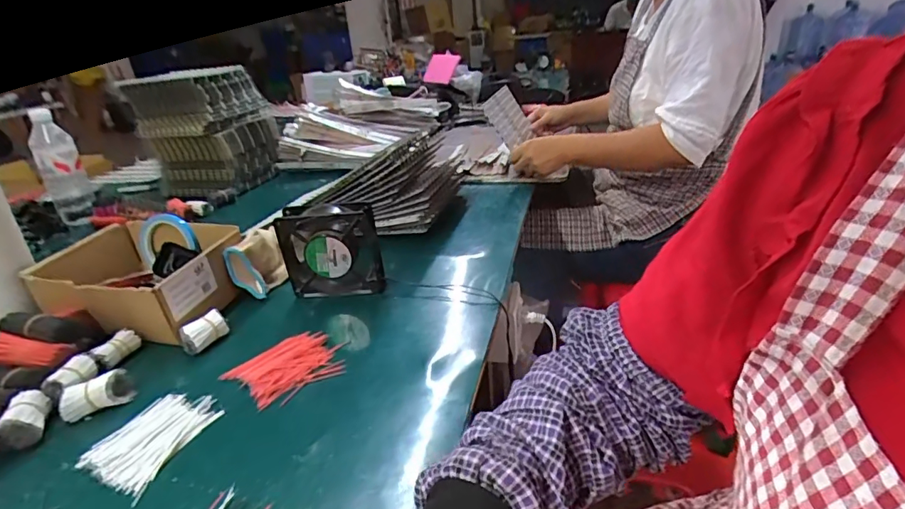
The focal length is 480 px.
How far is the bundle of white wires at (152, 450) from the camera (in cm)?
44.7
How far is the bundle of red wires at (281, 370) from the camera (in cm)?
51.7
